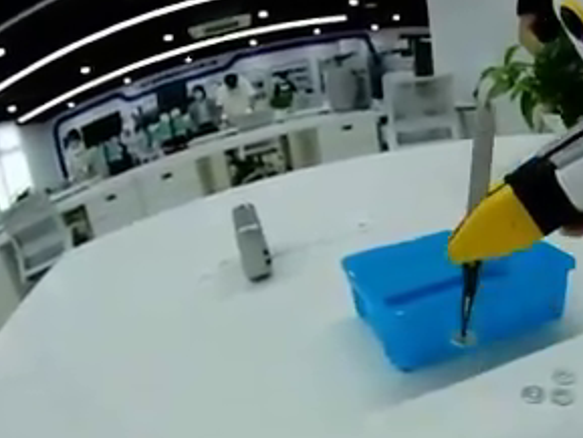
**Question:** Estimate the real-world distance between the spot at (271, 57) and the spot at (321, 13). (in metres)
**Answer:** 0.913

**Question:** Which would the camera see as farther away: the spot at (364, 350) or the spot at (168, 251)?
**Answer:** spot at (168, 251)

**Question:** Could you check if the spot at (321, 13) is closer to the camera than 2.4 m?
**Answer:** No.

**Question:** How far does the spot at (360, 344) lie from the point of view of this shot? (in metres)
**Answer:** 0.330

